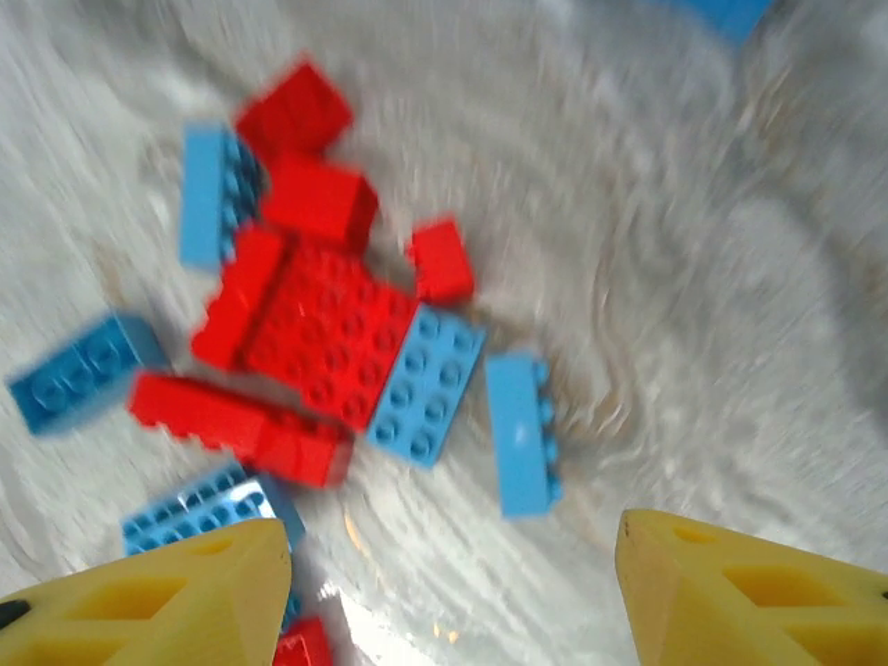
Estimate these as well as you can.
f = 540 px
[INFO] range to the light blue lego near (522, 415): 21.5 cm
[INFO] the light blue lego near (522, 415) long side: 6.3 cm
[INFO] the light blue lego near (522, 415) grip opening: 2.1 cm
[INFO] estimated 3D distance, the light blue lego near (522, 415) to the blue brick near (226, 498): 12.2 cm
[INFO] range to the blue brick near (226, 498): 21.4 cm
